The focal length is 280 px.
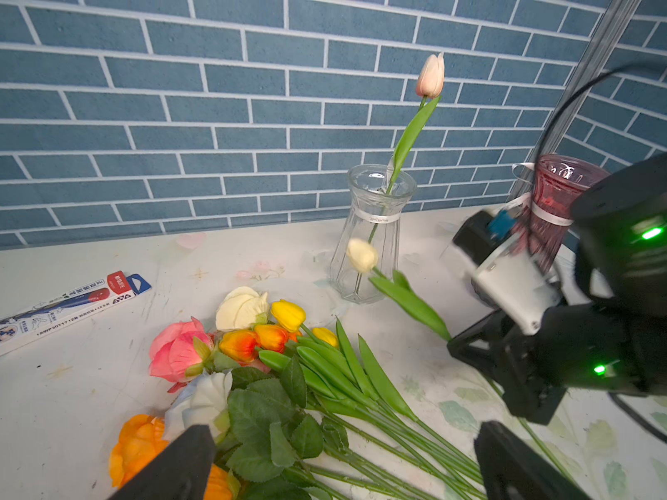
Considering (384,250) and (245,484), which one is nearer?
(245,484)

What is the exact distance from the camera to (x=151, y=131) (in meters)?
0.456

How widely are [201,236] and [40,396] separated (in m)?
0.300

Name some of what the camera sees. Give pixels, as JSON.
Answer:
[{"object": "clear vase", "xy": [370, 233]}]

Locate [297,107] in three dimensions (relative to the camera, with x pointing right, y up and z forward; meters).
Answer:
(-0.061, 0.227, 0.500)

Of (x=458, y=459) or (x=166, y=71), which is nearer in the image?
(x=458, y=459)

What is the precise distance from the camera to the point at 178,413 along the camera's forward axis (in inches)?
9.47

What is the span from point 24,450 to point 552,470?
429 mm

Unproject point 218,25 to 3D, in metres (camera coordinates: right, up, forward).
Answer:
(-0.156, 0.284, 0.407)

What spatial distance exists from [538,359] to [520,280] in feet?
0.183

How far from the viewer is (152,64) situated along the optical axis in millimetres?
411

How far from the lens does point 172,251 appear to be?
504 millimetres

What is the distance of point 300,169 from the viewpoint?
56.8 centimetres

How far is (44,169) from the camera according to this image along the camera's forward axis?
439mm

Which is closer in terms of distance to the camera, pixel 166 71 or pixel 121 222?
pixel 166 71

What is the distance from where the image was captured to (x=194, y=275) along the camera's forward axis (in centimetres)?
46.6

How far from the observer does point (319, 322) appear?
16.42 inches

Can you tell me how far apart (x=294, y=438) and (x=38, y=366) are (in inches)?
12.53
